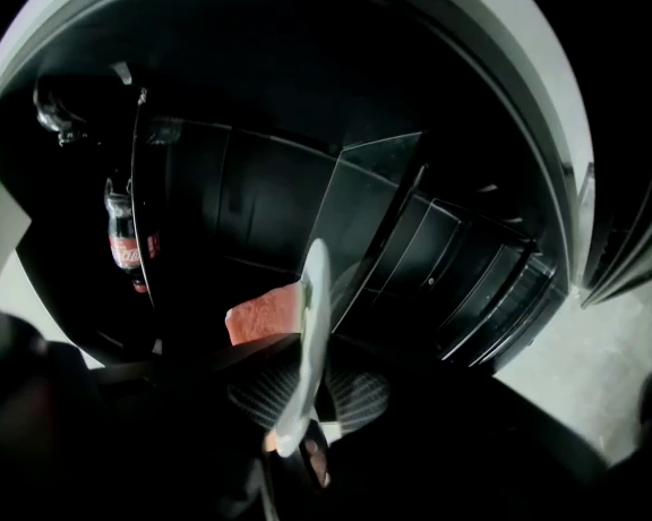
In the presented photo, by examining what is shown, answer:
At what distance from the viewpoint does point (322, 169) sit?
0.934ft

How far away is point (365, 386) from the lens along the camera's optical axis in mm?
71

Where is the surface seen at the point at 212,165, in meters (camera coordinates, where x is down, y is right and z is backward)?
(-0.177, -0.213, -0.254)

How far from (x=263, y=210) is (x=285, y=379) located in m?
0.297

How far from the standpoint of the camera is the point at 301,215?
32.5 cm

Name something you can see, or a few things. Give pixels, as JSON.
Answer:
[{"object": "watermelon", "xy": [263, 314]}, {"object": "cola bottle", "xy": [122, 240]}, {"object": "plate", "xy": [309, 325]}]

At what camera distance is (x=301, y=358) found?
0.323 feet

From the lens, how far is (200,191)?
275 mm

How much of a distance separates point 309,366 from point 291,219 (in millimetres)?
279

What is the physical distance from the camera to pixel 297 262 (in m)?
0.374

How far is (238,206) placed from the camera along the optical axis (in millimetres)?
301

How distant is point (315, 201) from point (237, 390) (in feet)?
1.011

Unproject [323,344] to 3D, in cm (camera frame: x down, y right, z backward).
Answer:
(5.2, -0.1, -10.0)

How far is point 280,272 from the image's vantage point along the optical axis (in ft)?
1.249
